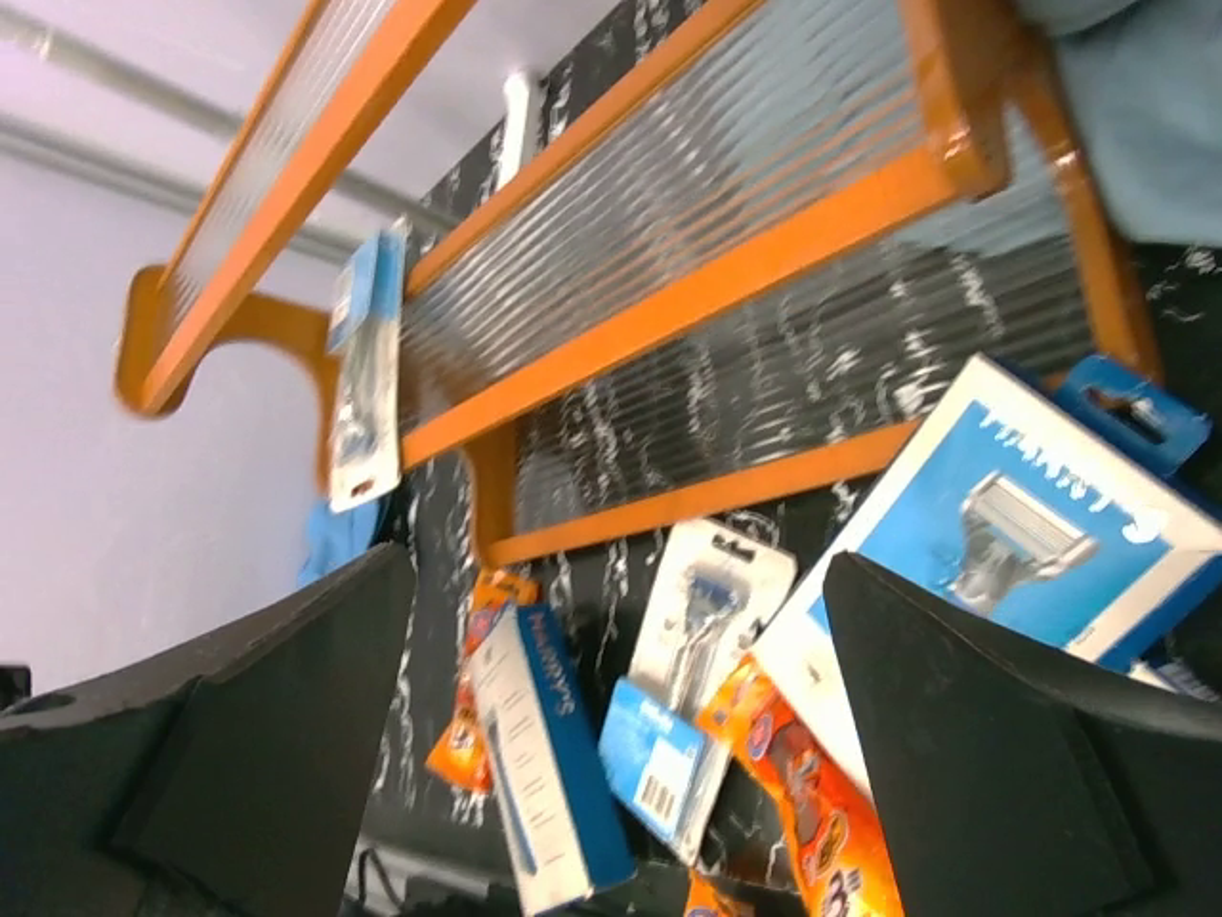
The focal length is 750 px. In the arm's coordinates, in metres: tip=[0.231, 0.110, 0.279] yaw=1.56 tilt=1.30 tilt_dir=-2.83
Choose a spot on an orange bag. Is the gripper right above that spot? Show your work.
Orange bag: pixel (833, 831)
Spot straight below the gripper: (1047, 617)
Error right in the image: about -0.103 m
Error up in the image: about -0.090 m
Image right, in the arm's axes = (cos(yaw), sin(yaw)) = (cos(1.56), sin(1.56)) = (0.011, 1.000)
Image up, in the arm's axes = (-sin(yaw), cos(yaw)) = (-1.000, 0.011)
Move = error right * image right + error up * image up = -0.103 * (0.011, 1.000) + (-0.090) * (-1.000, 0.011) = (0.089, -0.104) m
New position = tip + move = (0.231, 0.110) + (0.089, -0.104) = (0.320, 0.006) m
Length of the move = sqrt(0.089^2 + (-0.104)^2) = 0.137 m
Lined up (within 0.02 m)? 0.137 >= 0.02, so no
